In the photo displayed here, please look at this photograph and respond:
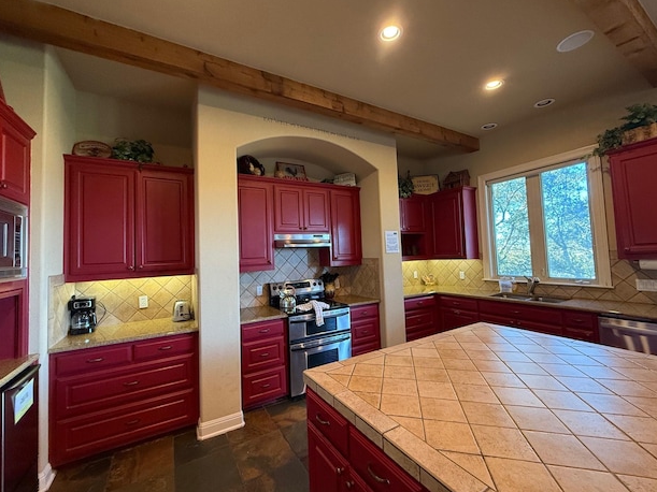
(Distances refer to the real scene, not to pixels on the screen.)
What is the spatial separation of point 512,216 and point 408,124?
1.91m

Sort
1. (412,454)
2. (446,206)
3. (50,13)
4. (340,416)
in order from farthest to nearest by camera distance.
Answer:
(446,206) → (50,13) → (340,416) → (412,454)

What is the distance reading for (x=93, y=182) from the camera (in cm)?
230

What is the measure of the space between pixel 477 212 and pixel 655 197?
71.4 inches

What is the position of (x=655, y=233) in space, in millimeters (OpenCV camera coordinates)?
(2800, -110, 2494)

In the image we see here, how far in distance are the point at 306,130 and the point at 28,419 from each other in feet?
9.83

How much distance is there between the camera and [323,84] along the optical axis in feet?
8.73

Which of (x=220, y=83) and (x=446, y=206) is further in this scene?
(x=446, y=206)

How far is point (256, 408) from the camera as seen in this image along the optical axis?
2725mm

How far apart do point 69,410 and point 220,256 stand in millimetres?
1466

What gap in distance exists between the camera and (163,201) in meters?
2.57

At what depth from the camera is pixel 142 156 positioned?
2537 millimetres

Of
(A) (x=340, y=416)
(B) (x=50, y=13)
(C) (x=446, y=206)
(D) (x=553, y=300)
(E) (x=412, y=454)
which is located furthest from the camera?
(C) (x=446, y=206)

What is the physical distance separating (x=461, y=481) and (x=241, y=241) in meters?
2.59

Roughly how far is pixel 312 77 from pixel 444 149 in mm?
2670

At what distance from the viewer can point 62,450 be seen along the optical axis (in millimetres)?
1946

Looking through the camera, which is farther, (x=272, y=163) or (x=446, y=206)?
(x=446, y=206)

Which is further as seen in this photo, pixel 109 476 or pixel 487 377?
pixel 109 476

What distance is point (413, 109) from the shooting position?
3.22 m

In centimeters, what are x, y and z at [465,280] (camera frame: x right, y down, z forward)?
(206, 52, 435)

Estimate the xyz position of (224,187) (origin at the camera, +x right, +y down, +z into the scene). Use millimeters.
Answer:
(-919, -518, 2479)

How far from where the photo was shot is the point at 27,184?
1769 millimetres

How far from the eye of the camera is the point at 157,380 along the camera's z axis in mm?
2255
